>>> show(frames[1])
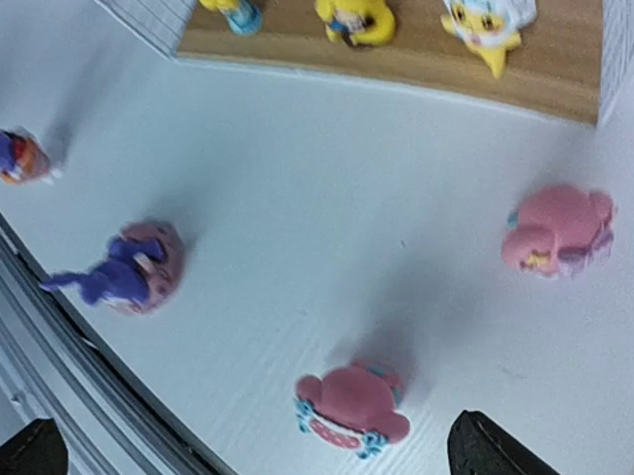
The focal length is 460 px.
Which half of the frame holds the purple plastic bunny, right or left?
left
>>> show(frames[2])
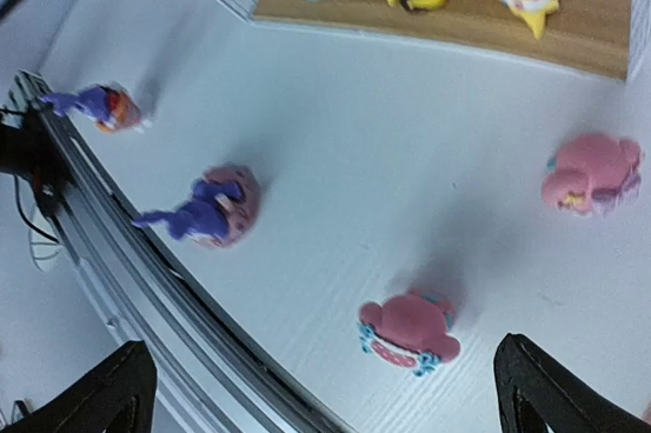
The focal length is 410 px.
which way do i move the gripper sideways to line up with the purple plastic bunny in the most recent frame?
left
